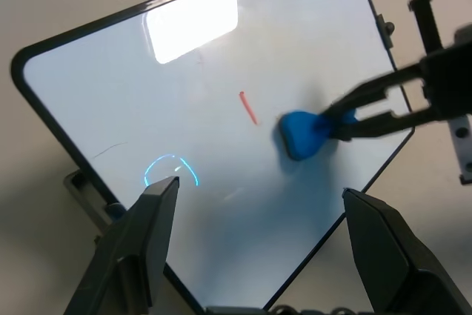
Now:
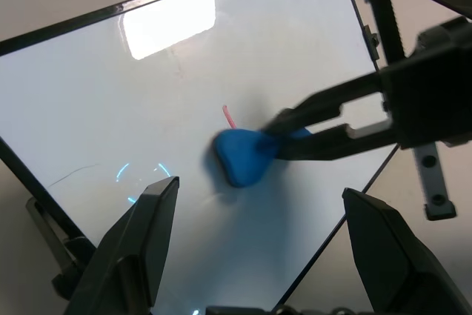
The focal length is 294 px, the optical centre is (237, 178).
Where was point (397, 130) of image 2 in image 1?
moved
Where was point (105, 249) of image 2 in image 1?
on the gripper
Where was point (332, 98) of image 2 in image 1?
moved
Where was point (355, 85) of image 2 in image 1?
moved
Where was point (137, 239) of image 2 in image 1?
on the gripper
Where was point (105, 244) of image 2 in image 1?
on the gripper
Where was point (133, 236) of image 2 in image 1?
on the gripper
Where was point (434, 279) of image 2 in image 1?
on the gripper
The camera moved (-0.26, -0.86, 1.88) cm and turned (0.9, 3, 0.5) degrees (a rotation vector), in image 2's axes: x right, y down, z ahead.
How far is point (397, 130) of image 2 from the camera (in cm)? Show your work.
Same point in image 1: it moved, so can't triangulate
Estimated depth ≈ 15.7 cm
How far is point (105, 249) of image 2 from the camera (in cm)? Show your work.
Same point in image 1: it moves with the camera, so can't triangulate
Estimated depth ≈ 7.8 cm
